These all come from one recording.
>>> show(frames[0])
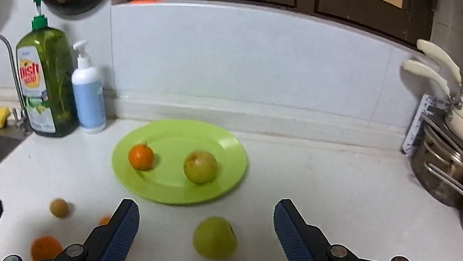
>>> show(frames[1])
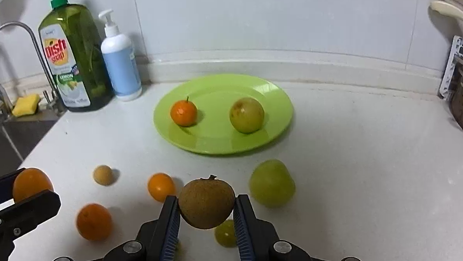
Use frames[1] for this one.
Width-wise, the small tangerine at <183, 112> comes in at 1.6 inches.
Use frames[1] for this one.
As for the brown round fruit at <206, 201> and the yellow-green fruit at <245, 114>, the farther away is the yellow-green fruit.
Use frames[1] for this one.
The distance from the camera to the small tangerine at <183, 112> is 13.8 inches.
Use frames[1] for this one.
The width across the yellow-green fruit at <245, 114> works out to 1.9 inches.
